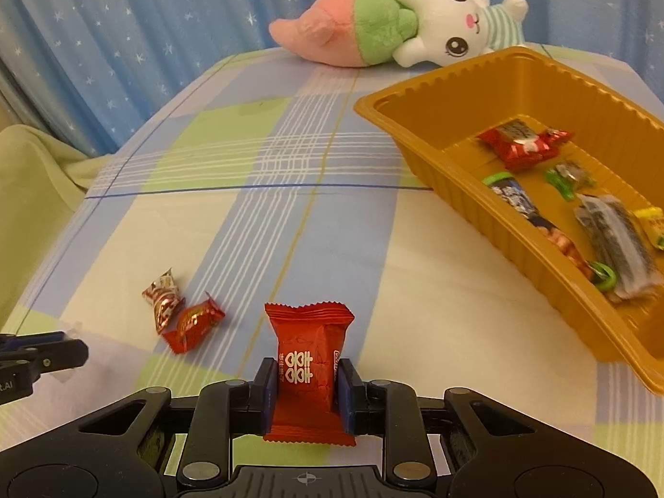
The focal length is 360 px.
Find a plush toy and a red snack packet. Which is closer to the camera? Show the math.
Plush toy: pixel (356, 25), depth ≈ 35.0 cm
Red snack packet: pixel (311, 333), depth ≈ 14.0 cm
Compare the depths: 14.0 < 35.0
Closer: red snack packet
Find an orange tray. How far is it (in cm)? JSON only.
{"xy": [433, 114], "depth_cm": 26.2}
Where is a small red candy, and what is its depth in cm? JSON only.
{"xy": [196, 320], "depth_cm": 23.0}
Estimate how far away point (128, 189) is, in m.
0.403
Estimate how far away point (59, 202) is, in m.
1.046
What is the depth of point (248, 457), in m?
0.186
